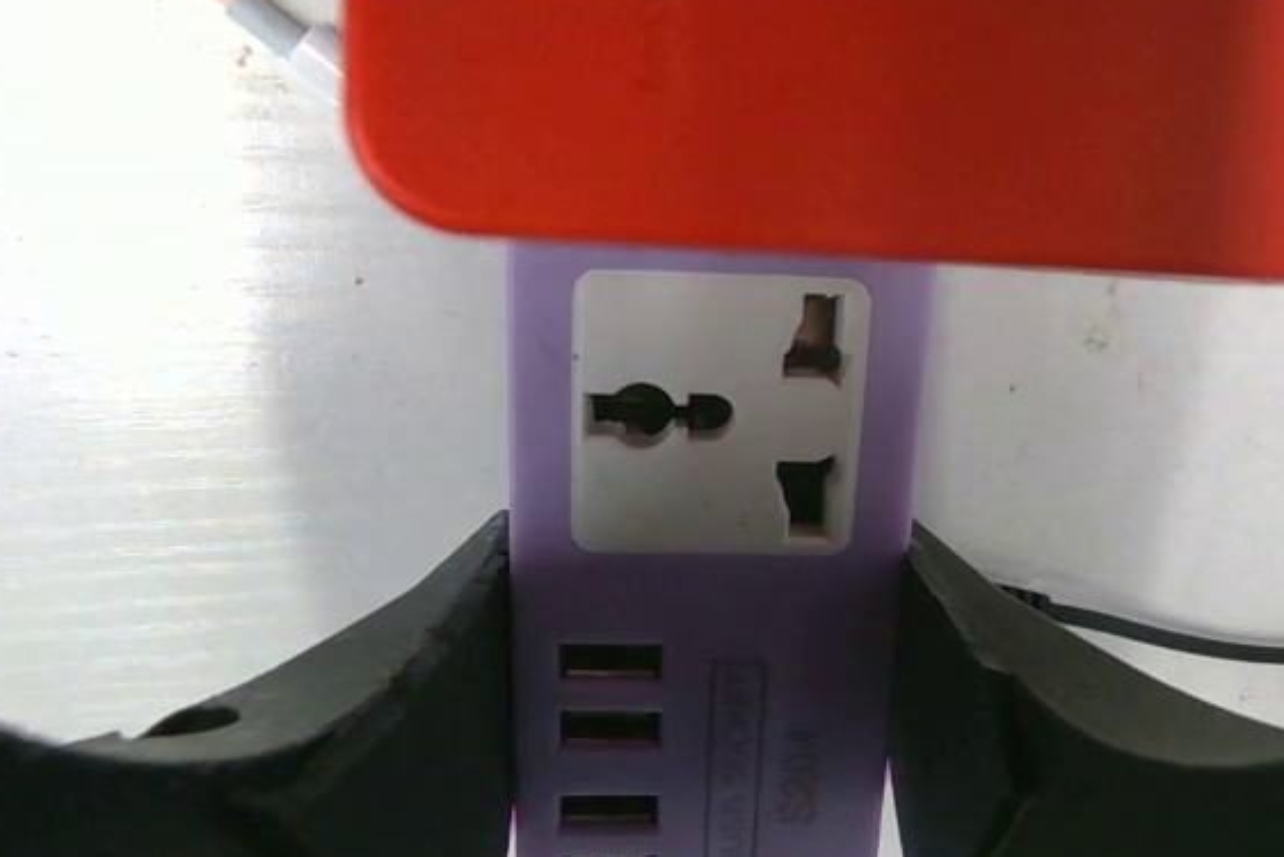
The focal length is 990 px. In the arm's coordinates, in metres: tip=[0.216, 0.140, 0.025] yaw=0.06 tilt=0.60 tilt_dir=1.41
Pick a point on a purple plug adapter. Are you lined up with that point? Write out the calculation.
Purple plug adapter: at (709, 615)
Where the gripper would land, going straight down: (710, 535)
Gap right in the image ≈ -0.005 m
Gap up in the image ≈ 0.004 m
Image right, in the arm's axes = (cos(yaw), sin(yaw)) = (cos(0.06), sin(0.06)) = (0.998, 0.060)
Image up, in the arm's axes = (-sin(yaw), cos(yaw)) = (-0.060, 0.998)
Move = gap right * image right + gap up * image up = -0.005 * (0.998, 0.060) + 0.004 * (-0.060, 0.998) = (-0.005, 0.004) m
Target = tip + move = (0.216, 0.140) + (-0.005, 0.004) = (0.211, 0.144) m
Length of the move = sqrt((-0.005)^2 + 0.004^2) = 0.006 m
Lined up (within 0.02 m)? 0.006 < 0.02, so yes
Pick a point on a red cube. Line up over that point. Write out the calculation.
Red cube: at (937, 67)
Where the gripper would land, going straight down: (710, 535)
Gap right in the image ≈ 0.003 m
Gap up in the image ≈ 0.064 m
Image right, in the arm's axes = (cos(yaw), sin(yaw)) = (cos(0.06), sin(0.06)) = (0.998, 0.060)
Image up, in the arm's axes = (-sin(yaw), cos(yaw)) = (-0.060, 0.998)
Move = gap right * image right + gap up * image up = 0.003 * (0.998, 0.060) + 0.064 * (-0.060, 0.998) = (-0.001, 0.064) m
Target = tip + move = (0.216, 0.140) + (-0.001, 0.064) = (0.215, 0.204) m
Length of the move = sqrt((-0.001)^2 + 0.064^2) = 0.064 m
Lined up already (within 0.02 m)? 0.064 >= 0.02, so no
